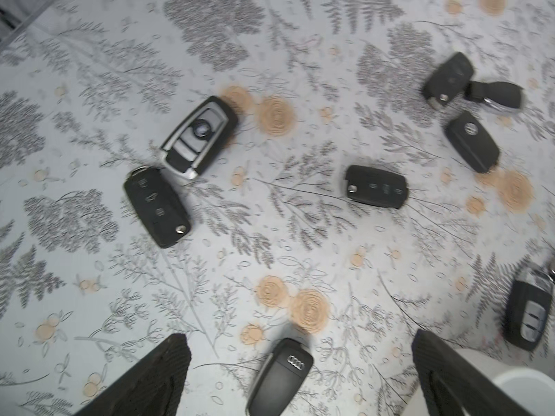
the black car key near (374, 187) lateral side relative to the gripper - Right
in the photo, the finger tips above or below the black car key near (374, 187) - Below
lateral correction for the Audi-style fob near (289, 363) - Left by 0.6 centimetres
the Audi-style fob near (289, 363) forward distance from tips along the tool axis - 5.9 centimetres
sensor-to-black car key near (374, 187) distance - 22.6 centimetres
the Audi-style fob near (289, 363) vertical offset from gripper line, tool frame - Down by 10.8 centimetres
